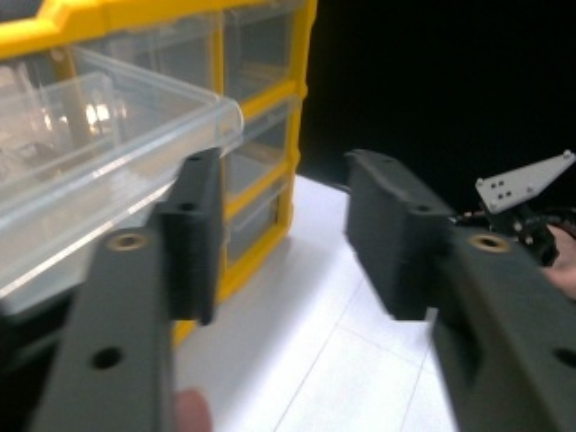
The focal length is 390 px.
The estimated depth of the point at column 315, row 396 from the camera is 36 cm.
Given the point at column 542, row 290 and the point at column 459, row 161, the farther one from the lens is the point at column 459, row 161.
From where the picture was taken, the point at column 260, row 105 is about 36 cm away.
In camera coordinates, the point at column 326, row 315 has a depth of 44 cm.
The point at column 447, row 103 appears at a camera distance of 56 cm.
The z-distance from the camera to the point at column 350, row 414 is 35 cm.
